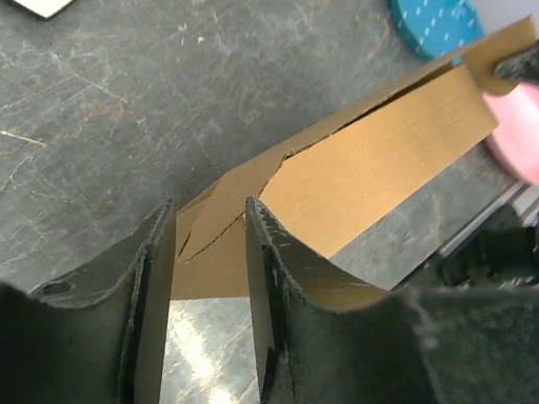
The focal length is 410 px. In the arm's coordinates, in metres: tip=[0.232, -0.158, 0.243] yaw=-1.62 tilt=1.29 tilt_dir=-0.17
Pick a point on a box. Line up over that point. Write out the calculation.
Box: pixel (336, 177)
Going straight down, the gripper lands at: (108, 269)
Gap right in the picture ≈ 0.103 m
Gap up in the picture ≈ 0.039 m
Picture right, in the arm's axes = (cos(yaw), sin(yaw)) = (cos(-1.62), sin(-1.62)) = (-0.049, -0.999)
Picture up, in the arm's axes = (-sin(yaw), cos(yaw)) = (0.999, -0.049)
Move = gap right × picture right + gap up × picture up = 0.103 × (-0.049, -0.999) + 0.039 × (0.999, -0.049) = (0.034, -0.105) m
Target = tip + move = (0.232, -0.158) + (0.034, -0.105) = (0.266, -0.263) m
Length of the move = √(0.034² + (-0.105)²) = 0.110 m
Lined up to begin with (within 0.02 m)? 0.110 ≥ 0.02, so no
